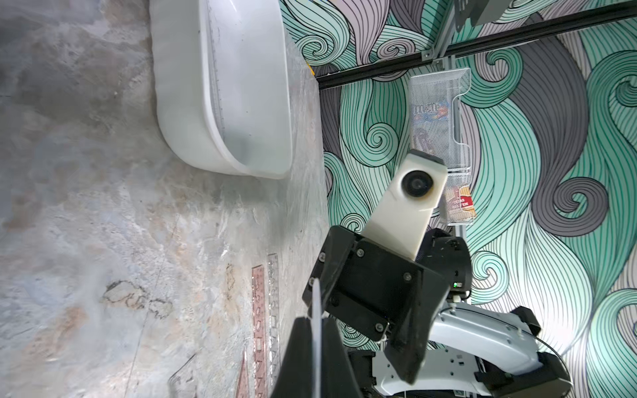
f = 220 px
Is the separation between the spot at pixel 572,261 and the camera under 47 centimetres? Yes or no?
No.
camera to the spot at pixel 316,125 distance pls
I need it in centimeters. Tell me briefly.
72 centimetres from the camera.
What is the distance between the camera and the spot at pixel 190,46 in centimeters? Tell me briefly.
Around 17 centimetres.
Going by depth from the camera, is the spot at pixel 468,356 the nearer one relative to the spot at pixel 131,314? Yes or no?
No.
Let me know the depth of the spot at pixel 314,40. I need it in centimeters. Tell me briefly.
63 centimetres.
